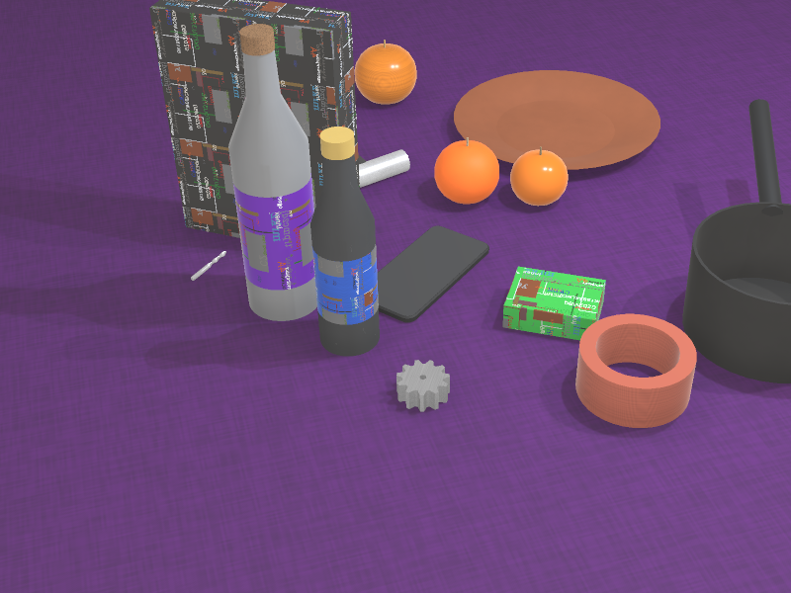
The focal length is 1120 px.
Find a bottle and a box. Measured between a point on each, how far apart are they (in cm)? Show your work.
Bottle: at (272, 189), depth: about 105.2 cm
Box: at (553, 302), depth: about 111.4 cm
Difference in the image plane: about 29.3 cm
Depth difference = 111.4 - 105.2 = 6.2 cm
Total distance = sqrt(difference in the image plane^2 + depth difference^2) = sqrt(29.3^2 + 6.2^2) = 29.9 cm
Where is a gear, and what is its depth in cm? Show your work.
Pixel: (422, 385)
Opposite edges: (396, 385), (449, 385)
Span in the image = 449 - 396 = 53 px
Physical span: about 4.8 cm
Distance = focal length * physical span / span in the image = 1120 * 4.8 / 53 = 101.4 cm
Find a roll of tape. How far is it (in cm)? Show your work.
Pixel: (634, 392)
Opposite edges: (578, 362), (692, 379)
Span in the image = sqrt((692 - 578)^2 + (379 - 362)^2) = 115 px
Physical span: about 10.2 cm
Distance = focal length * physical span / span in the image = 1120 * 10.2 / 115 = 99.3 cm
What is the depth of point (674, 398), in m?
1.002
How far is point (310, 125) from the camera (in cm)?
114.1
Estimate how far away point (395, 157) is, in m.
1.353
